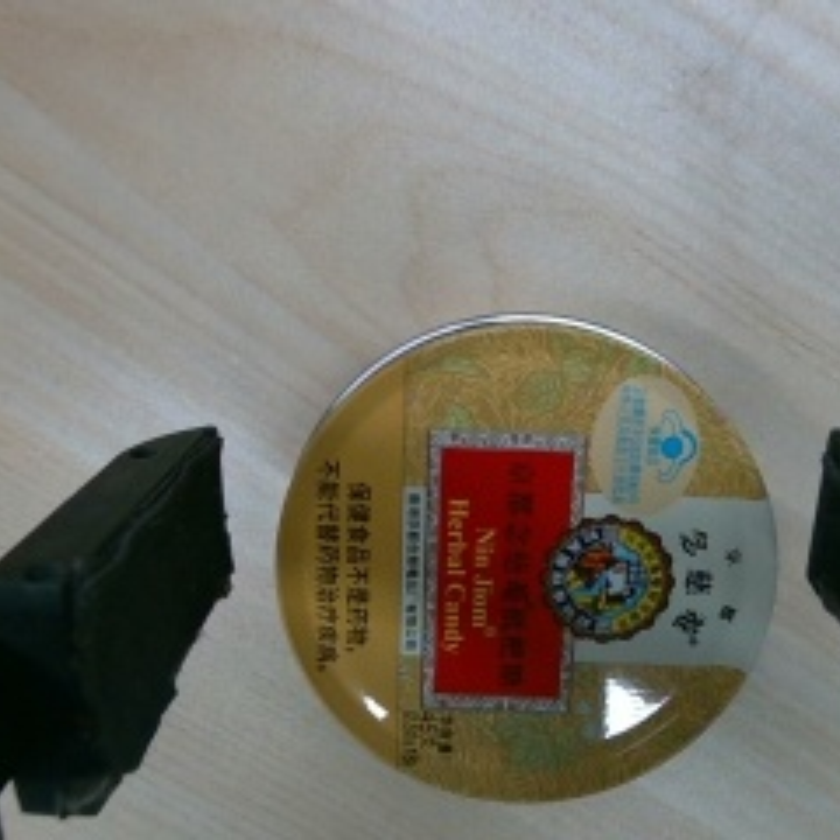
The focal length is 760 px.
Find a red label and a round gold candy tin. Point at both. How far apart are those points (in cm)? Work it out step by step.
Red label: pixel (505, 491), depth ≈ 10.4 cm
Round gold candy tin: pixel (526, 544), depth ≈ 10.5 cm
Offset across the image ≈ 0.8 cm
Depth offset = 10.5 - 10.4 = 0.1 cm
Total distance = √(offset across the image² + depth offset²) = √(0.8² + 0.1²) = 0.8 cm
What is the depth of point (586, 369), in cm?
10.0
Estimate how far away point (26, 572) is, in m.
0.06
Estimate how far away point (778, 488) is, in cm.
12.9
